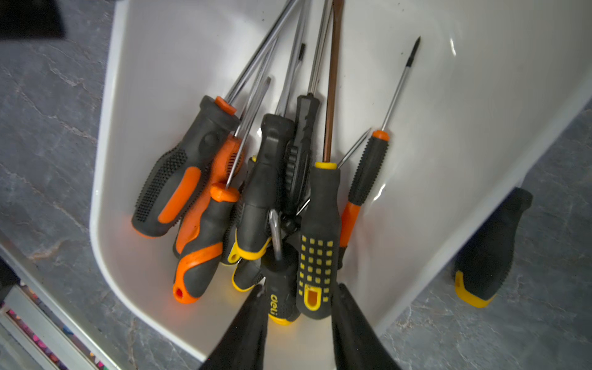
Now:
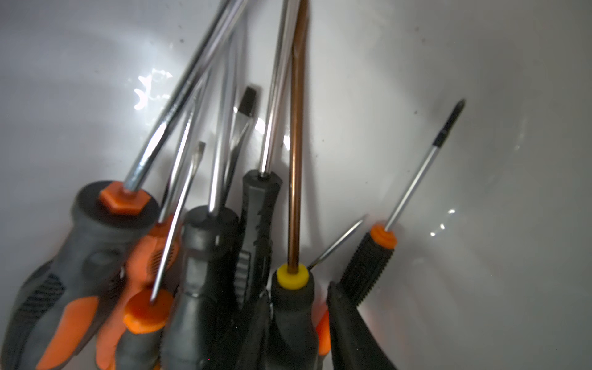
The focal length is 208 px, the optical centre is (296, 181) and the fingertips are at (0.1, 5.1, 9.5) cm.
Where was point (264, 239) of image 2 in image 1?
[307, 141]
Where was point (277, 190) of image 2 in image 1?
[318, 105]
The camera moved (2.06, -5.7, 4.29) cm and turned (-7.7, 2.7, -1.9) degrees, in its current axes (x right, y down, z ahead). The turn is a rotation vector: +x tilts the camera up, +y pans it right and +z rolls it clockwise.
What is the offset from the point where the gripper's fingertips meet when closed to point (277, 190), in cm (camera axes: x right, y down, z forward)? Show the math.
In image 1: (318, 105)
Lens distortion: small, but non-square pixels can throw off triangulation
Estimated depth: about 8.4 cm
Right of the camera = (x - centre x) * depth / focal length = (277 - 296) * 8.4 / 208 = -0.8 cm
Down from the camera = (y - centre y) * depth / focal length = (190 - 181) * 8.4 / 208 = 0.4 cm
From the fingertips = (right, down, depth) - fingertips = (-0.8, 0.4, 8.4) - (0.1, 5.1, 9.5) = (-0.9, -4.7, -1.1) cm
Between the fingers? no
